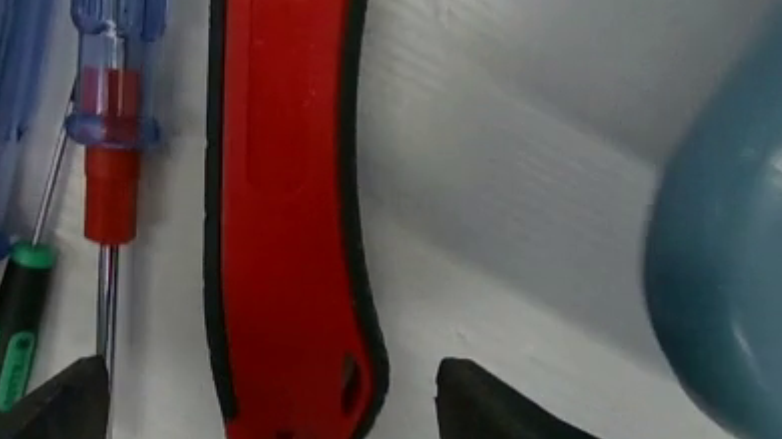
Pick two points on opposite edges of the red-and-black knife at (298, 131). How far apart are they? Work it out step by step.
Actual size: about 3.0 cm
Edges: (206, 135), (355, 130)
Apparent size = sqrt((355 - 206)^2 + (135 - 130)^2) = 149 px
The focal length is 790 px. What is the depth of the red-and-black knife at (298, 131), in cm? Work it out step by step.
Distance from the camera = focal length * actual size / apparent size = 790 * 3.0 / 149 = 15.9 cm
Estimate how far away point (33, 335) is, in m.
0.18
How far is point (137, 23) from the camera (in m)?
0.16
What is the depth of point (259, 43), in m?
0.15
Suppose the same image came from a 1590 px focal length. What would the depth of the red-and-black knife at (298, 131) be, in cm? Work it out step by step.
Distance from the camera = focal length * actual size / apparent size = 1590 * 3.0 / 149 = 32.0 cm
